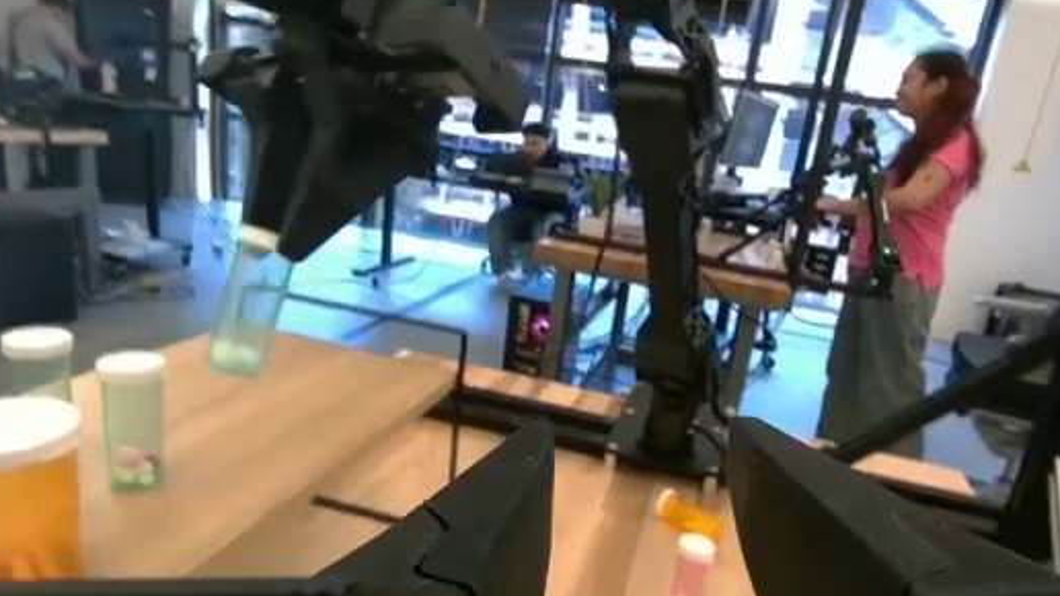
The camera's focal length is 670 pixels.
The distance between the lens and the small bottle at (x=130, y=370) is 12 in.
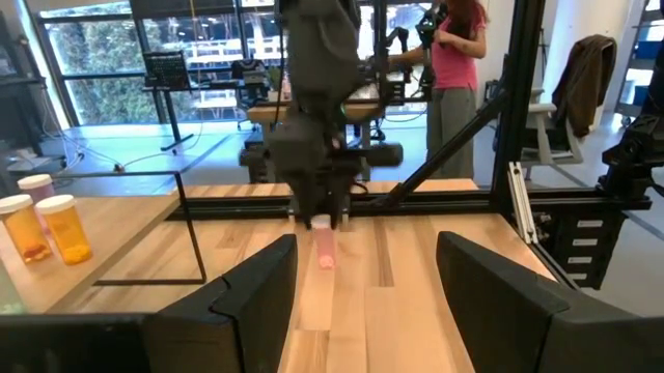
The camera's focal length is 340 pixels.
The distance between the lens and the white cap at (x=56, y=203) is 12 in.
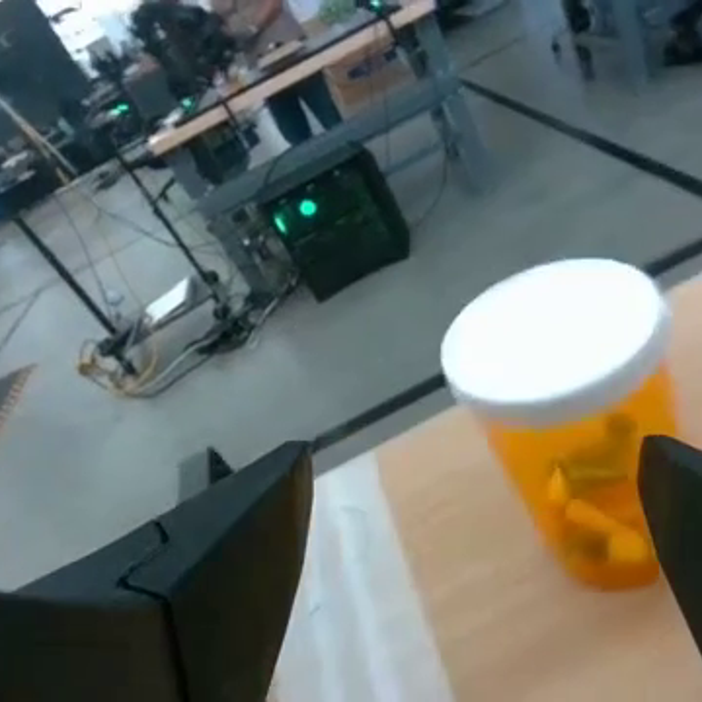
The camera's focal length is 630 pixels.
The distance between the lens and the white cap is 5 in.
